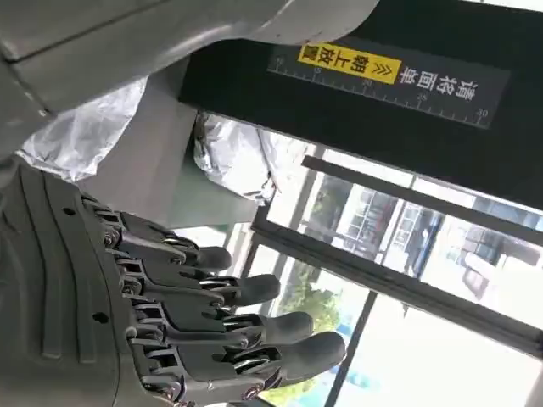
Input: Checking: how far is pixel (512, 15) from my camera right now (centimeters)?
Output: The camera sees pixel (512, 15) at a depth of 29.8 cm.
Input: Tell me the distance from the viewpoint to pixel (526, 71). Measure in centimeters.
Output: The camera is separated from pixel (526, 71) by 29.4 cm.
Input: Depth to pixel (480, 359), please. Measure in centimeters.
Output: From the lens, pixel (480, 359) is about 240.4 cm away.
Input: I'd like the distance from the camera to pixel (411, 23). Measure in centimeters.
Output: The distance between the camera and pixel (411, 23) comes out to 32.1 cm.
